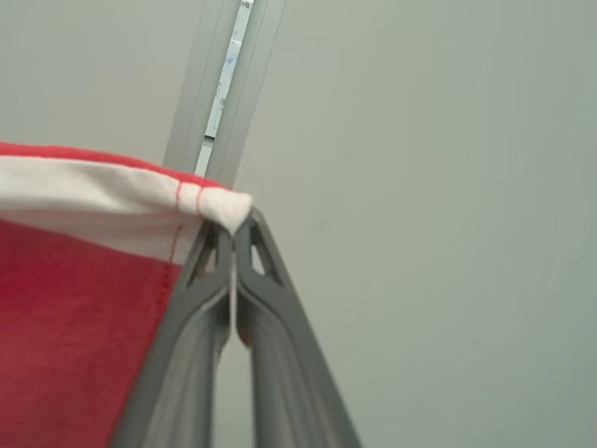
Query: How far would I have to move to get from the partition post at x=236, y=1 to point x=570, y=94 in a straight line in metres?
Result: Roughly 0.396 meters.
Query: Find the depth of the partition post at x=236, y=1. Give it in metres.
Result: Looks like 0.471 meters.
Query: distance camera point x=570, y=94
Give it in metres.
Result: Somewhere near 0.544 meters.
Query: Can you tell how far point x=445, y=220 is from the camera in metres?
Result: 0.540 meters from the camera.
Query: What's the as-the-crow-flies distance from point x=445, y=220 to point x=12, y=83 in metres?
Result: I get 0.523 meters.
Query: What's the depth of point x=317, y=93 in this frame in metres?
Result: About 0.499 meters from the camera.
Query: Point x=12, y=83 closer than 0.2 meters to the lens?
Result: No.
